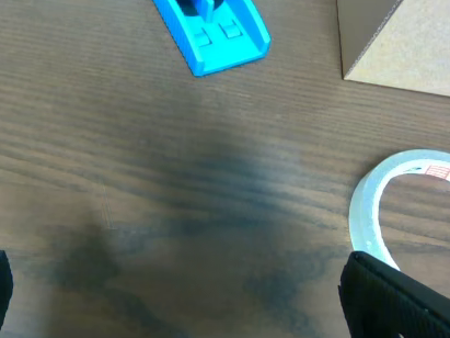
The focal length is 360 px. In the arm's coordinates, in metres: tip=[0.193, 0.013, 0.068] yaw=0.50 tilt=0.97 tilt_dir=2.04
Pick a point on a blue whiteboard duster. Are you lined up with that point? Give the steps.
Blue whiteboard duster: at (210, 17)
Going straight down, the gripper lands at: (162, 300)
Error right in the picture ≈ 0.028 m
Error up in the picture ≈ 0.172 m
Picture right, in the arm's axes = (cos(yaw), sin(yaw)) = (cos(0.50), sin(0.50)) = (0.878, 0.479)
Picture up, in the arm's axes = (-sin(yaw), cos(yaw)) = (-0.479, 0.878)
Move = error right · picture right + error up · picture up = 0.028 · (0.878, 0.479) + 0.172 · (-0.479, 0.878) = (-0.058, 0.164) m
Goal = tip + move = (0.193, 0.013) + (-0.058, 0.164) = (0.135, 0.177) m
Length of the move = √((-0.058)² + 0.164²) = 0.174 m
Lined up (within 0.02 m)? 0.174 ≥ 0.02, so no
